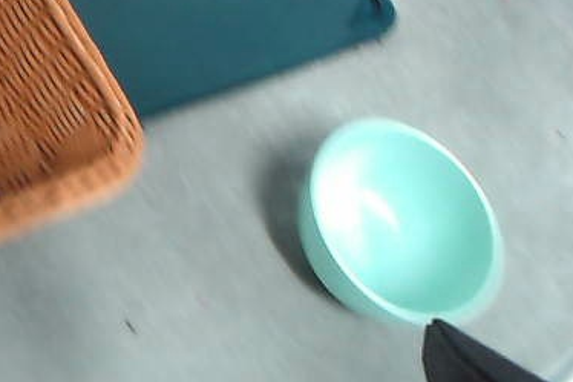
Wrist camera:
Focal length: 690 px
- Picture the camera frozen in place: which way must the bowl at (x=400, y=237) move to reach the horizontal centre of the image?
- Left
- If the camera-carrying gripper advances 60 cm, do the fingertips travel past the point even with the bowl at (x=400, y=237)? Yes or no?
- Yes
